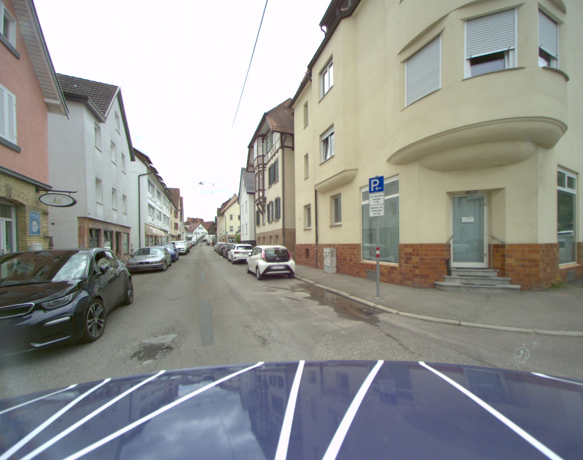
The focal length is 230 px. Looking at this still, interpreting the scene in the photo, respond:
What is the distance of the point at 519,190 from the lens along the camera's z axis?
5627mm

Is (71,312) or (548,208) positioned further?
(548,208)

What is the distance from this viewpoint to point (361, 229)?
901 cm

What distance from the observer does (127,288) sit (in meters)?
6.40

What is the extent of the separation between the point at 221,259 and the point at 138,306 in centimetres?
1538

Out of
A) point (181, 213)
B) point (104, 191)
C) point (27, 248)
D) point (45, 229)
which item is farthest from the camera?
point (181, 213)

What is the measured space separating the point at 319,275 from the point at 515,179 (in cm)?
755

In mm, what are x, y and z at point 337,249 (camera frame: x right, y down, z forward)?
(2099, 883, 10397)

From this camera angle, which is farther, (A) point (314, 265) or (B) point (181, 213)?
(B) point (181, 213)

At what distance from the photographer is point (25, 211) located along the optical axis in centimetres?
876

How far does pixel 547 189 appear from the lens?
5808mm

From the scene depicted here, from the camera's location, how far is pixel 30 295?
363 cm

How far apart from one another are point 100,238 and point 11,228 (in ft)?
21.5

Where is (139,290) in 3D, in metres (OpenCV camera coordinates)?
(-5.62, 2.28, 8.82)

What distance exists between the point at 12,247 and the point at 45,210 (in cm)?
186

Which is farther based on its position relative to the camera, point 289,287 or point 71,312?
point 289,287

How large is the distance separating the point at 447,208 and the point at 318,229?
6.61 m

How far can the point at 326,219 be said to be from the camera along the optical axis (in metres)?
11.5

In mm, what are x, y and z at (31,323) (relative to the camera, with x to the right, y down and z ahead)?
(-3579, 1308, 3327)

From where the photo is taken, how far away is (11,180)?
319 inches

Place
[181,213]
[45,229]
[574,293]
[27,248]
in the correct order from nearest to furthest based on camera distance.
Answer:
1. [574,293]
2. [27,248]
3. [45,229]
4. [181,213]

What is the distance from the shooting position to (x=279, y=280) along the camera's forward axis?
10.4 m

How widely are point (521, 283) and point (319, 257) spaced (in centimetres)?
780
